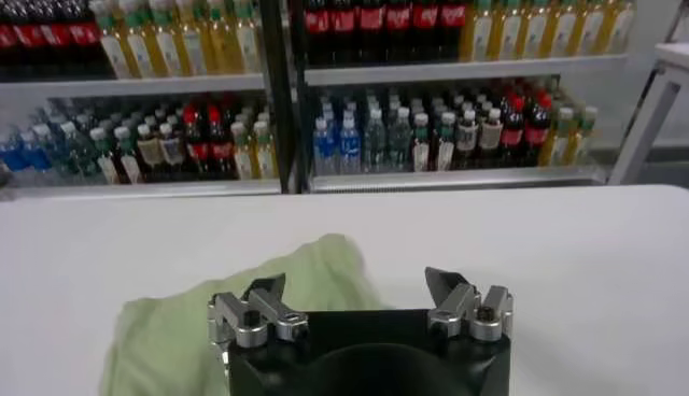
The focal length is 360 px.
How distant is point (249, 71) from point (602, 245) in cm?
92.8

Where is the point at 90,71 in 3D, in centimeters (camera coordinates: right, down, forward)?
(-72.0, -36.6, 98.9)

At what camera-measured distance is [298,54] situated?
943 millimetres

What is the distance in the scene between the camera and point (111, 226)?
0.33 metres

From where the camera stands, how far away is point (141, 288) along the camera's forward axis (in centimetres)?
26.5

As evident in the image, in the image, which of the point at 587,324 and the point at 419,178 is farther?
the point at 419,178

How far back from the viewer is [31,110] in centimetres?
125.0

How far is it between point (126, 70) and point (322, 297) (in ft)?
3.39

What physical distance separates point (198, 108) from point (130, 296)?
0.98m

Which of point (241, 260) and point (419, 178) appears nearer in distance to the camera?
point (241, 260)

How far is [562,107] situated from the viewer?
3.493 feet

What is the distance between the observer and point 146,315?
24.4cm

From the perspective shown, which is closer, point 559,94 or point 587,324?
point 587,324

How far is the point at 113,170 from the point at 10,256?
952mm

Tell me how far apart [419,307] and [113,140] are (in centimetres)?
119.2

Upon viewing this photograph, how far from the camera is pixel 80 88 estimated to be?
0.97 meters

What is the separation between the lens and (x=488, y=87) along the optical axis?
1182 mm

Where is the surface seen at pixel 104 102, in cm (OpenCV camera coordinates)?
(-84.7, -34.6, 123.0)

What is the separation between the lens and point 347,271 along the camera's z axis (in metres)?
0.27

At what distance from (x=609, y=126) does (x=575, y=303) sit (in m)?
1.24

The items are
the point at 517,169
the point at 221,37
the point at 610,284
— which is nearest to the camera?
the point at 610,284

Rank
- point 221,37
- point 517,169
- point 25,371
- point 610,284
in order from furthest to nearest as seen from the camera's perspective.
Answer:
point 517,169, point 221,37, point 610,284, point 25,371

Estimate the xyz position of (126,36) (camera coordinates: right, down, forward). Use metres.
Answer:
(-0.591, -0.442, 0.941)
